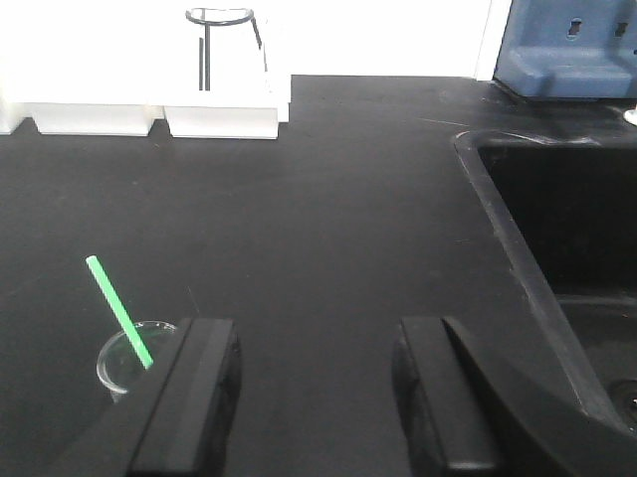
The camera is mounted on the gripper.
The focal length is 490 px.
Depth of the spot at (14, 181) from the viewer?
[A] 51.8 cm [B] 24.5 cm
A
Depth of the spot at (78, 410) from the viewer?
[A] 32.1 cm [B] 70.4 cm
A
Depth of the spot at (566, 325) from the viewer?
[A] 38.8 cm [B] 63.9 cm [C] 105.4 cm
A
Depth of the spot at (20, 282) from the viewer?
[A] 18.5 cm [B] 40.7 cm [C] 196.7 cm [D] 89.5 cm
B
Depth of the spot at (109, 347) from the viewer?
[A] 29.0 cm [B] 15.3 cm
A
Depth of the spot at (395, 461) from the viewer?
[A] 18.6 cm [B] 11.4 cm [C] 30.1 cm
C
